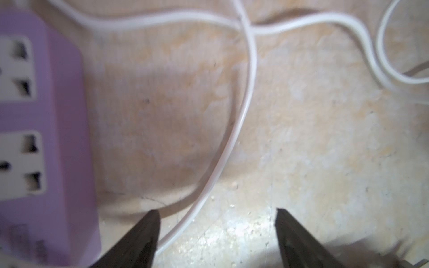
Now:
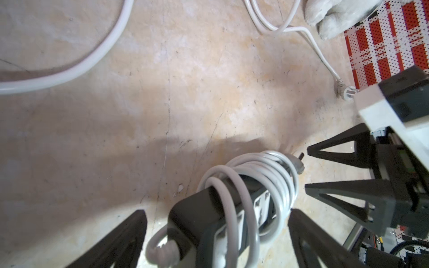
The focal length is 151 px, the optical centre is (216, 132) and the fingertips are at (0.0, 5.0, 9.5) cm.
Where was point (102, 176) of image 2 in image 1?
out of view
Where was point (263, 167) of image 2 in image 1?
out of view
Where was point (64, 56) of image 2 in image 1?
[188, 183]
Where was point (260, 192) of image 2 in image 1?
out of view
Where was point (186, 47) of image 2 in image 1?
[290, 141]
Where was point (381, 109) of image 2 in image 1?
out of view
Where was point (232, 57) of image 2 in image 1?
[342, 137]
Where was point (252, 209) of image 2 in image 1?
out of view
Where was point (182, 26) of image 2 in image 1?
[288, 116]
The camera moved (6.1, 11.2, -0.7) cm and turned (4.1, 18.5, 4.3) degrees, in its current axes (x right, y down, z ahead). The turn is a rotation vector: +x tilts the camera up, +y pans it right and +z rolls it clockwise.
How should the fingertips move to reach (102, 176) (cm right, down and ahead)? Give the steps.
In image 1: out of view, so can't triangulate
Depth ≈ 12.6 cm
Right of the camera ≈ -9.6 cm
Down from the camera ≈ 3.4 cm
Offset = (right, down, depth) − fingertips = (-9.6, 3.4, 12.6) − (0.0, 5.0, 9.5) = (-9.6, -1.6, 3.1) cm
Between the fingers? no
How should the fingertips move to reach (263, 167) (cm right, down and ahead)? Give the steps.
In image 1: out of view, so can't triangulate
Depth ≈ 15.4 cm
Right of the camera ≈ 4.8 cm
Down from the camera ≈ 3.4 cm
Offset = (right, down, depth) − fingertips = (4.8, 3.4, 15.4) − (0.0, 5.0, 9.5) = (4.8, -1.6, 5.9) cm
Between the fingers? no
